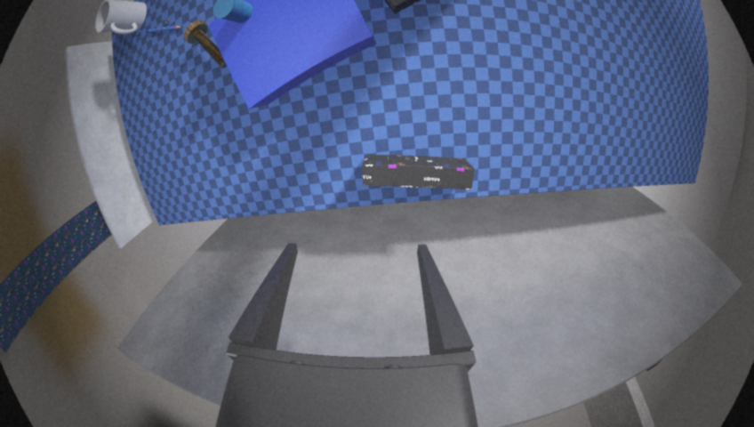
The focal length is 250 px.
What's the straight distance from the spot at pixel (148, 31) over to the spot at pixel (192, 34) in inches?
About 8 inches.
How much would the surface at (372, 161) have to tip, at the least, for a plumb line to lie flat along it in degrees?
About 2°.
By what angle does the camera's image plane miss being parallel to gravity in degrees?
About 61°.
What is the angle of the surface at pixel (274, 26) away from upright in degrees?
About 90°.
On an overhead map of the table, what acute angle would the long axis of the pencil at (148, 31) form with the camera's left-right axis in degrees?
About 16°.
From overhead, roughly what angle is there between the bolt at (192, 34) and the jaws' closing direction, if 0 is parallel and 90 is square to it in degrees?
About 49°.
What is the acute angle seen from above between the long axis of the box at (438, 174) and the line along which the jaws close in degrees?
About 1°.
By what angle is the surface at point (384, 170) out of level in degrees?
About 1°.
